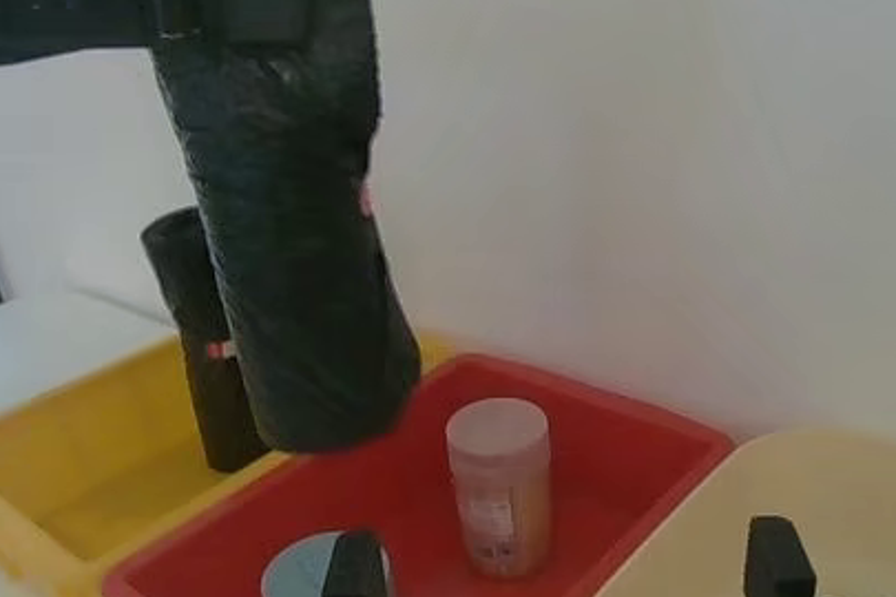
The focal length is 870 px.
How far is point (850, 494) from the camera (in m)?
0.42
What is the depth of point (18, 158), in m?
0.77
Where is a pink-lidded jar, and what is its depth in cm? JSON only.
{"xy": [498, 438], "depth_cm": 41.5}
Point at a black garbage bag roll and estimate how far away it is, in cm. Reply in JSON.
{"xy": [277, 124], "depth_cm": 21.6}
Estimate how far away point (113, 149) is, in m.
0.68
